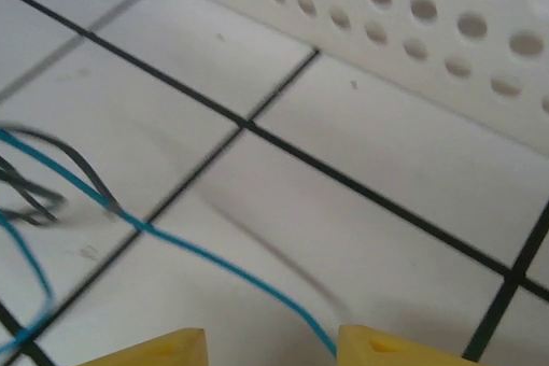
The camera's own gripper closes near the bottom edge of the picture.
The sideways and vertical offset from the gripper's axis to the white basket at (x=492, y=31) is 2.3 in to the right and 2.4 in up.
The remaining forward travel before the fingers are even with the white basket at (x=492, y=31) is 2.1 in.
